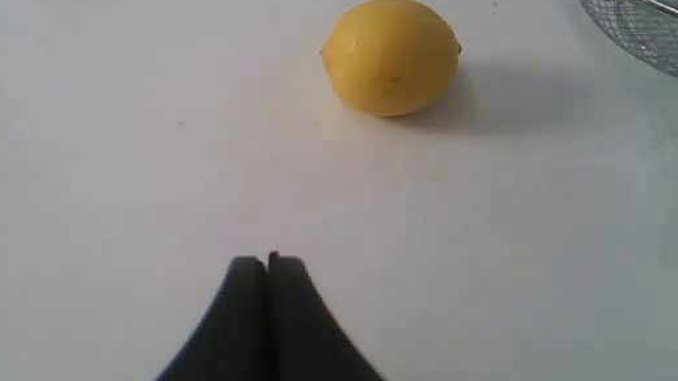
The straight-line distance between the gripper tips and the lemon is 7in.
